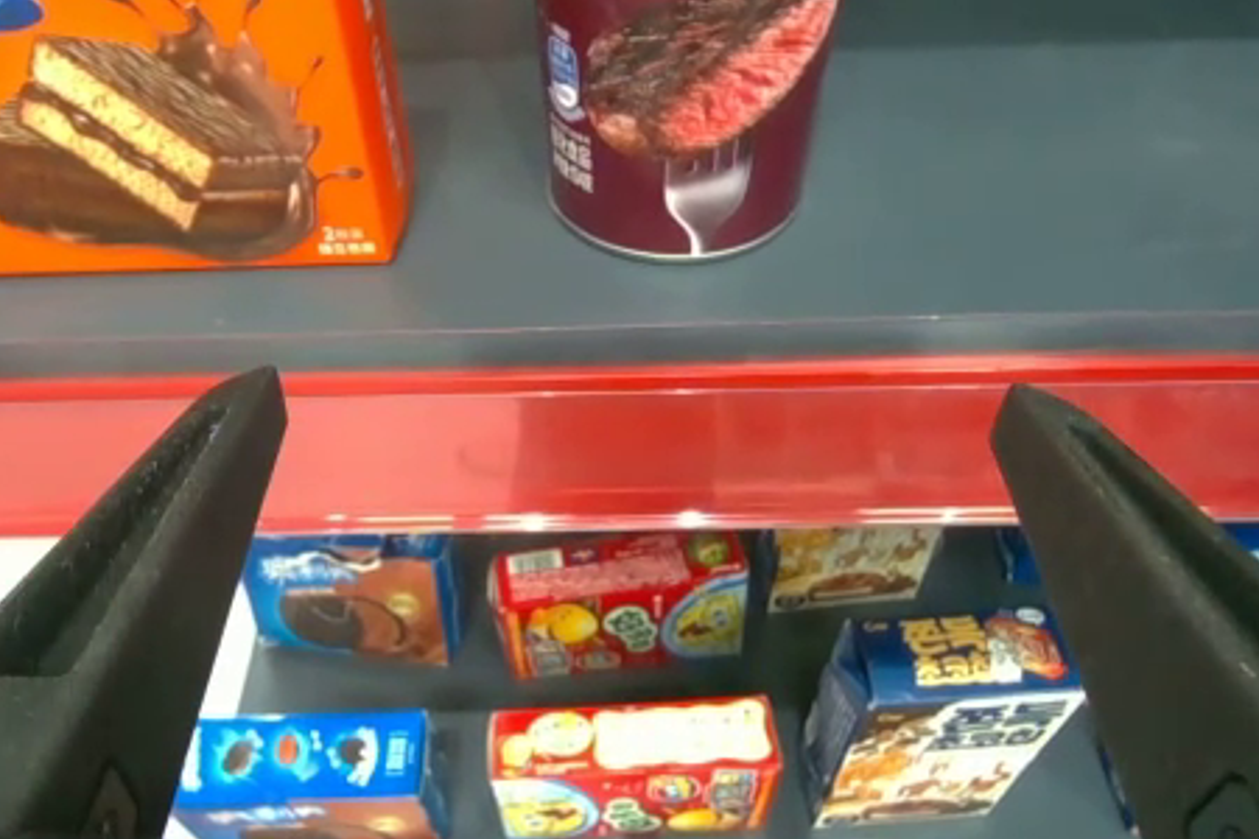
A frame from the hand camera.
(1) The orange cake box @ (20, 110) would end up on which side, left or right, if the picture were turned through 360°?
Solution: left
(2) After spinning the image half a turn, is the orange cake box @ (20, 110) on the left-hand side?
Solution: no
